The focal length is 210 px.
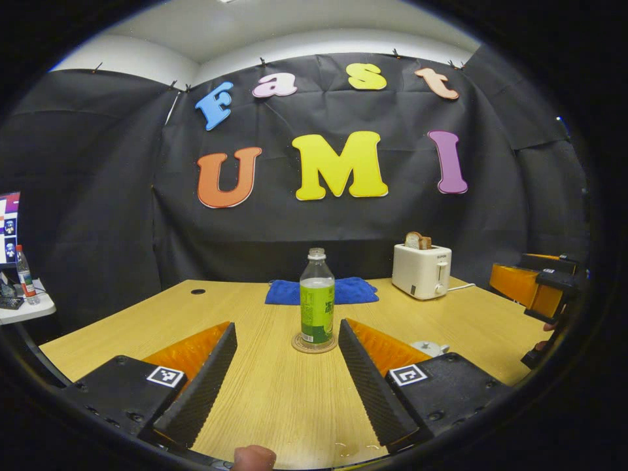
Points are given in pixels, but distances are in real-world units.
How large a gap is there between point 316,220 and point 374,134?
1.509 ft

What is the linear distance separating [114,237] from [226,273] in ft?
1.716

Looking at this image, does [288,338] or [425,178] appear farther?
[425,178]

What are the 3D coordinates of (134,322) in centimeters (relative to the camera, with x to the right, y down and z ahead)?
(-42.0, 24.2, 31.0)

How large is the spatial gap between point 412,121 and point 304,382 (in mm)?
1012

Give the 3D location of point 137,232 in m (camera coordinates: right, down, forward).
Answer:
(-0.746, -0.019, 0.646)

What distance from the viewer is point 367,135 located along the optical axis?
0.708m

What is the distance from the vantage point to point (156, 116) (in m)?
0.709

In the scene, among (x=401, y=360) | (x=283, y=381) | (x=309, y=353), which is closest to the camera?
(x=401, y=360)

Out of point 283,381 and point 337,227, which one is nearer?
point 283,381

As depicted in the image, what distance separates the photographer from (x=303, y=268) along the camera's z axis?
0.743 metres

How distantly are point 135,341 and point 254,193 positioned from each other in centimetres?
67.2

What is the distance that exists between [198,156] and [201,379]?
0.984 m

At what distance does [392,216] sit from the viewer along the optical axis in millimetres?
709

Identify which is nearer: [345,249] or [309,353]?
[309,353]

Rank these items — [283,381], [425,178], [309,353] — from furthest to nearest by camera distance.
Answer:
[425,178]
[309,353]
[283,381]

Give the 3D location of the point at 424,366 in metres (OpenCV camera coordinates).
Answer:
(0.055, 0.068, 0.068)

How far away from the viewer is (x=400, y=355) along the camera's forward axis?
9.1cm

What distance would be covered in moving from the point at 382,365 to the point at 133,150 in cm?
114.9

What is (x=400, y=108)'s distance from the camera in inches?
27.09

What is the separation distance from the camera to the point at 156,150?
29.29 inches

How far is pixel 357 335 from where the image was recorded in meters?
0.118

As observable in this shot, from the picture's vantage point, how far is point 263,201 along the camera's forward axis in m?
0.740
